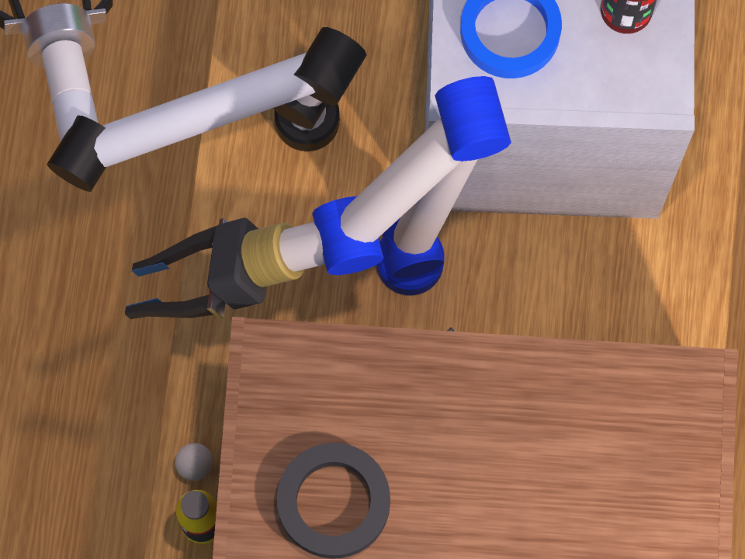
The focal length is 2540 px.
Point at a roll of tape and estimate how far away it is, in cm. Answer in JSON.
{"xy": [317, 462], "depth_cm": 259.3}
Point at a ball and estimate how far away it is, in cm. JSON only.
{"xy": [194, 462], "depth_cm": 285.4}
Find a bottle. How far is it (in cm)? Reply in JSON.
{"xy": [197, 515], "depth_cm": 274.5}
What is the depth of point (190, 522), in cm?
276.9
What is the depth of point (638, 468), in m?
2.617
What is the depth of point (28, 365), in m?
3.668
